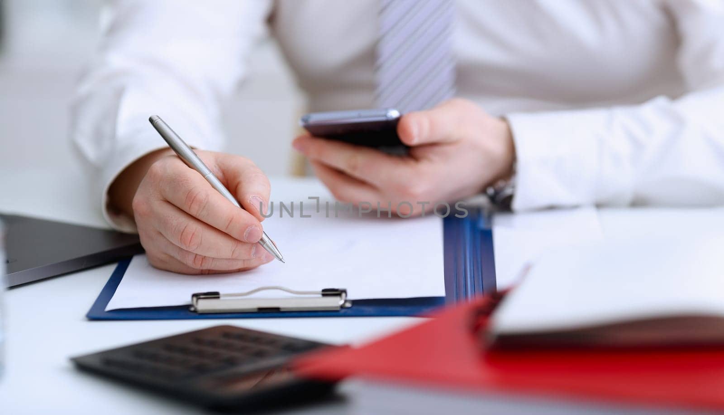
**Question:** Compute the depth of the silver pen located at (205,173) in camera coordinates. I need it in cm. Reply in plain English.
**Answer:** The distance between the lens and the silver pen located at (205,173) is 71.4 centimetres.

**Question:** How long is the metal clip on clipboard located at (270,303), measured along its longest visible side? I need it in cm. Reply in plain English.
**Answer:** Measured along its longest side, the metal clip on clipboard located at (270,303) is about 9.6 centimetres.

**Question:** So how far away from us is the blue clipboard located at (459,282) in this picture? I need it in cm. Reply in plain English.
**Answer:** The camera is separated from the blue clipboard located at (459,282) by 68.5 centimetres.

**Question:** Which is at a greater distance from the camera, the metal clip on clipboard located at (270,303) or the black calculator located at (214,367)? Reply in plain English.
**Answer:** Ranking the metal clip on clipboard located at (270,303) and the black calculator located at (214,367) by depth, the farther comes out as the metal clip on clipboard.

